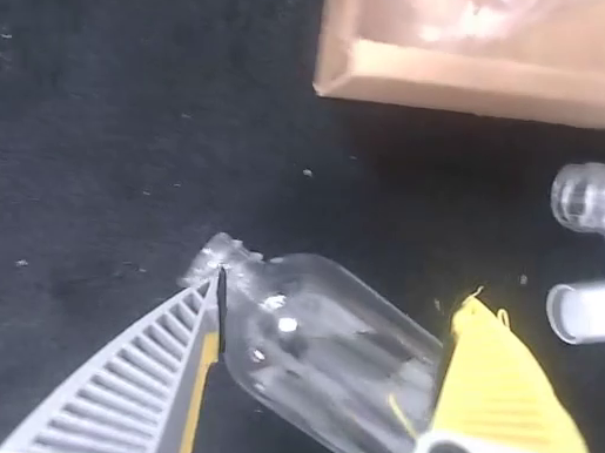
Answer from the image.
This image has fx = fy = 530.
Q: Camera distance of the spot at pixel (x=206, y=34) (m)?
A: Looks like 0.158 m.
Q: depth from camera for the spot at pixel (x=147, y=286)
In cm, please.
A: It's 16.2 cm away.
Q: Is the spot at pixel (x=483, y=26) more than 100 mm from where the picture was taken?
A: yes
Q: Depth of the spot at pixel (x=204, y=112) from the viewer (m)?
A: About 0.160 m.
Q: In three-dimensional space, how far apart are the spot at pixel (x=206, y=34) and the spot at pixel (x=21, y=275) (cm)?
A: Just about 9.1 cm.
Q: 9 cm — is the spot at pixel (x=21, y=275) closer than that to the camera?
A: no
